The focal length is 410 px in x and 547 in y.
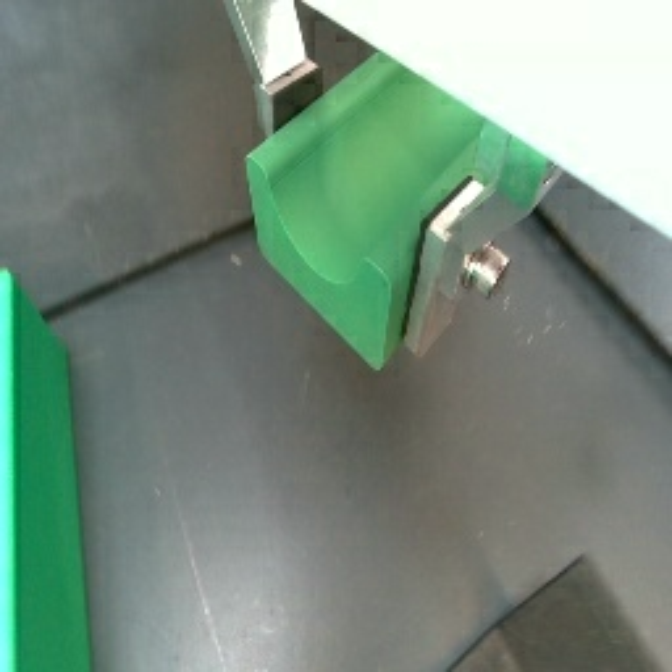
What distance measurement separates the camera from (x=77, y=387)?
0.212 meters

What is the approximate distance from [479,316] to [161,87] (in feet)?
0.665

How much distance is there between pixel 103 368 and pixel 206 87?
0.131m

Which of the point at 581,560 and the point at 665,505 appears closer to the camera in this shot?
the point at 581,560

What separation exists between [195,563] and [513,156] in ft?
0.546

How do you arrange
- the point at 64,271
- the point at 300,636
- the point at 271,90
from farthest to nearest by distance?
the point at 64,271
the point at 300,636
the point at 271,90

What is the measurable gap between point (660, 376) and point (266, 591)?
221 mm

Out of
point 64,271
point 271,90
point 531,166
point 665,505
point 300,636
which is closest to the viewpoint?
point 531,166

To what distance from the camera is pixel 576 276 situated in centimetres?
25.0

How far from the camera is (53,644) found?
5.50 inches

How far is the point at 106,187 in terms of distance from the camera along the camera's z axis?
22.4 centimetres

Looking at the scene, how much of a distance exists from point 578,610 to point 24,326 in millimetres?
238

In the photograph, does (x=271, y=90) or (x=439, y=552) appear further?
(x=439, y=552)

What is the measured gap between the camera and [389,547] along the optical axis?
18.1 cm

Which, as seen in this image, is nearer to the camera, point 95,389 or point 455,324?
point 95,389

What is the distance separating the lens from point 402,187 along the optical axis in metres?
0.157

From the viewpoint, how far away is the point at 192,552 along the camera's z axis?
0.178 meters

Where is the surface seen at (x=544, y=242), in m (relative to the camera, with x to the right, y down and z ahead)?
(0.139, -0.046, 0.261)

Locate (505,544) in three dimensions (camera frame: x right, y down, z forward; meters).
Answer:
(0.079, 0.069, 0.182)

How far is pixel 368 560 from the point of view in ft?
0.586

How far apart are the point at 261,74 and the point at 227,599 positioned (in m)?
0.154

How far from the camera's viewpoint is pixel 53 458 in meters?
0.173

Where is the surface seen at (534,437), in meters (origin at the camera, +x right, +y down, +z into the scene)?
(0.103, 0.037, 0.205)
